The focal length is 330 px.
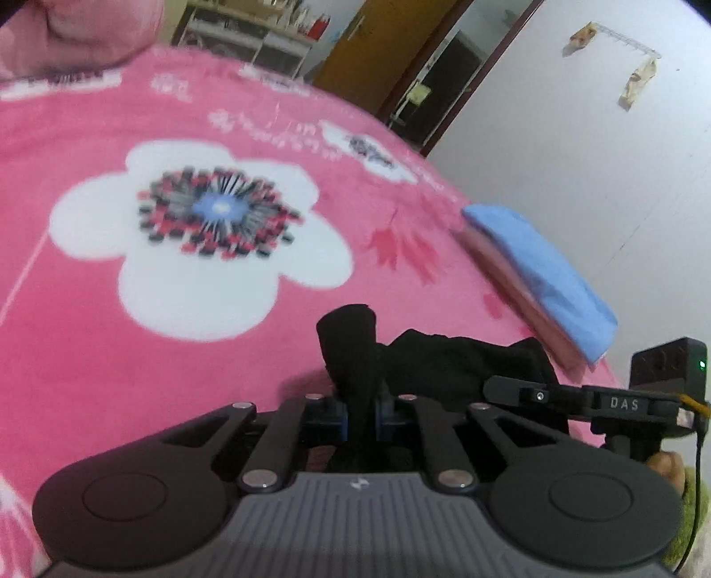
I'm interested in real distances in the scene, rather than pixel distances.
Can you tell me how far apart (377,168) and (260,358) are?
0.46m

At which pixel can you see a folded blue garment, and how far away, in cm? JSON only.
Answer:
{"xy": [541, 271], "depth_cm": 40.8}

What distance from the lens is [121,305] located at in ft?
0.46

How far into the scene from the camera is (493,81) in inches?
57.86

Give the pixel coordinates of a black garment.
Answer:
[449, 360]

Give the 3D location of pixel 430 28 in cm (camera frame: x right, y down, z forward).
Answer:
(54.1, -204.8, 178.4)

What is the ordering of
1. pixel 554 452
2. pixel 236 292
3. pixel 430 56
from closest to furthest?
pixel 554 452 → pixel 236 292 → pixel 430 56

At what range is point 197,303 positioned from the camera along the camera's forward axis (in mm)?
168

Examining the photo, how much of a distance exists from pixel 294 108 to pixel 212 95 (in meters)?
0.20

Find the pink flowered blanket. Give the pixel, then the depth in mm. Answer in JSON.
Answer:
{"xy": [134, 363], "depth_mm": 124}

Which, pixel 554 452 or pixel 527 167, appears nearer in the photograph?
pixel 554 452

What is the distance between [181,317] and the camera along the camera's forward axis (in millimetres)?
156

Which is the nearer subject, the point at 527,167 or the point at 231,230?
the point at 231,230

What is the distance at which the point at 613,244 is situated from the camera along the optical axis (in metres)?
1.03

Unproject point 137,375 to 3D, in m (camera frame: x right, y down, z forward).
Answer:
(-0.098, 0.032, 0.122)

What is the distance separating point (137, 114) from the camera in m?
0.27

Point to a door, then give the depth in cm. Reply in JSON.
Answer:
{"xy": [378, 45], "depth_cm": 171.6}

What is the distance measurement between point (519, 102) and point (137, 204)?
6.001ft

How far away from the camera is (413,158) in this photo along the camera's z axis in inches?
32.80

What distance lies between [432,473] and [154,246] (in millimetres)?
197

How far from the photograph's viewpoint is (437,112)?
8.450 ft
